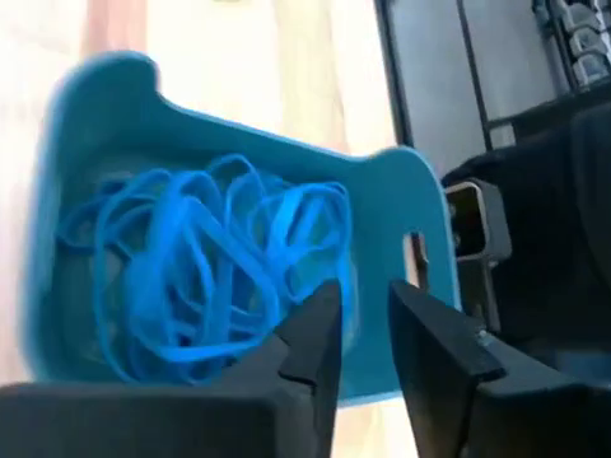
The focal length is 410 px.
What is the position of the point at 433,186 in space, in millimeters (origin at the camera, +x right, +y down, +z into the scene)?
(60, -20, 189)

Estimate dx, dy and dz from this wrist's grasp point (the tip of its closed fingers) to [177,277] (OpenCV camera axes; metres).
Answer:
(-0.060, -0.003, 0.037)

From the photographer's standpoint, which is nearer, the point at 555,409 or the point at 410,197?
the point at 555,409

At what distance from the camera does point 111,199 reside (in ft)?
0.480

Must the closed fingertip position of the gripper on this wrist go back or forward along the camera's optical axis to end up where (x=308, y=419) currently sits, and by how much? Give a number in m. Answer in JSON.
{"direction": "back", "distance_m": 0.061}

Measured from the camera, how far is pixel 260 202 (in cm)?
17.0

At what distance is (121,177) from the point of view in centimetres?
16.0

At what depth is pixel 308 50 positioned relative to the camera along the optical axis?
0.813 ft

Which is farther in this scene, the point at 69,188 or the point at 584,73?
the point at 584,73

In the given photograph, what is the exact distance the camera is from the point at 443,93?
1865mm

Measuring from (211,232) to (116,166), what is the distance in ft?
0.153

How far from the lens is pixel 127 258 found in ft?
0.502

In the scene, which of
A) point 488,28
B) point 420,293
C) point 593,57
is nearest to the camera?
point 420,293

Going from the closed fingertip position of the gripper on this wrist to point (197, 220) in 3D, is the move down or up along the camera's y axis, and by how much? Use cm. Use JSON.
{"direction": "up", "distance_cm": 2.3}

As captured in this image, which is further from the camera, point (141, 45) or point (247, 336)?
point (141, 45)

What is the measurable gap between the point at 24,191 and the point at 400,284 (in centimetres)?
13.2

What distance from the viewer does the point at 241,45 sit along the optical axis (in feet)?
0.718

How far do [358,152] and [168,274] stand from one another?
14.9 cm

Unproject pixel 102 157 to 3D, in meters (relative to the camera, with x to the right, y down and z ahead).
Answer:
(-0.075, -0.026, 0.155)

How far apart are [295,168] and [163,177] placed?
61mm

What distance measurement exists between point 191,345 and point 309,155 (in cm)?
9.3

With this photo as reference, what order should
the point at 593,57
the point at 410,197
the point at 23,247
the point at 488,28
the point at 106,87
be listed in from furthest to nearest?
1. the point at 593,57
2. the point at 488,28
3. the point at 410,197
4. the point at 23,247
5. the point at 106,87

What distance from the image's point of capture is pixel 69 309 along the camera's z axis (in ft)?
0.465

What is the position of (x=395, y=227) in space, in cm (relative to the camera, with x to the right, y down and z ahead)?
(4.5, -0.1, 20.3)

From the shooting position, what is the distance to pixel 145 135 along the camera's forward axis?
15.7 centimetres

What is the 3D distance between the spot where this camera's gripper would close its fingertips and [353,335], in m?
0.097

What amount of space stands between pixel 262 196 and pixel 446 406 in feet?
0.397
